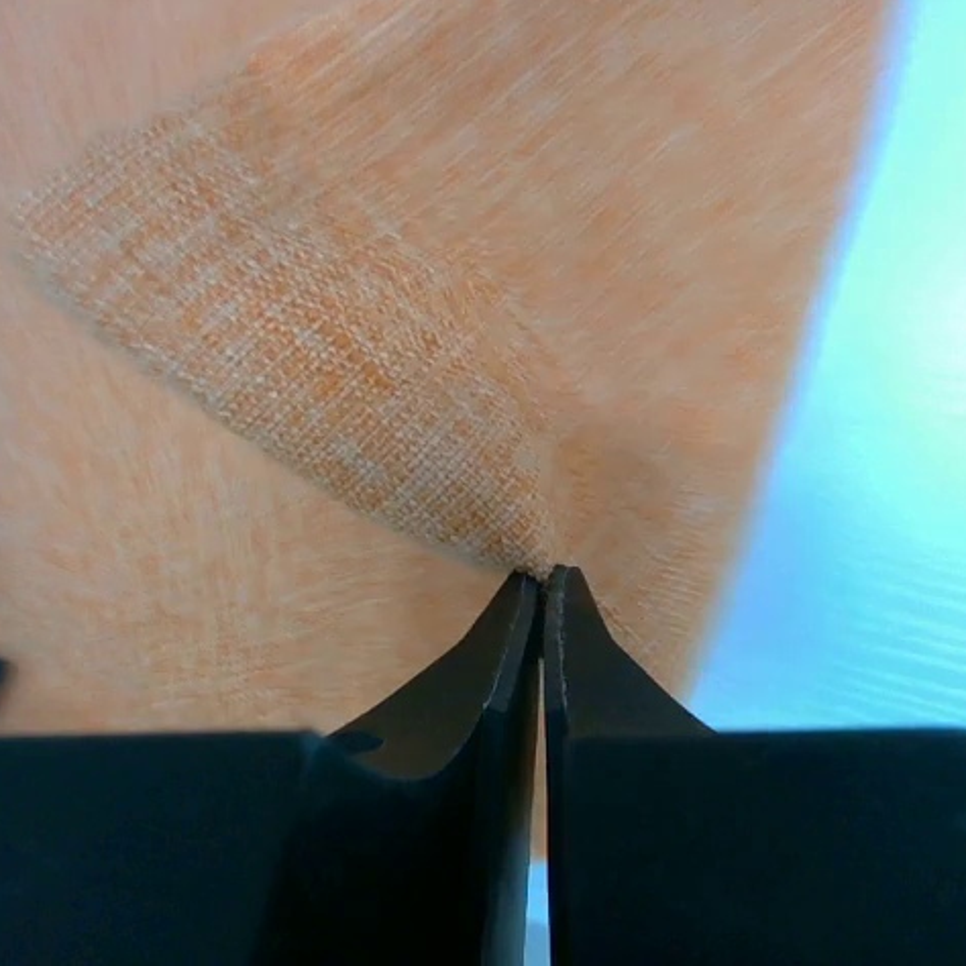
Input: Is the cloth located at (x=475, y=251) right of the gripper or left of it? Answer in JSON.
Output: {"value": "left"}
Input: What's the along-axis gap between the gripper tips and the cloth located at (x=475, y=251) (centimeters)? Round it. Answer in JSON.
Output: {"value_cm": 7}
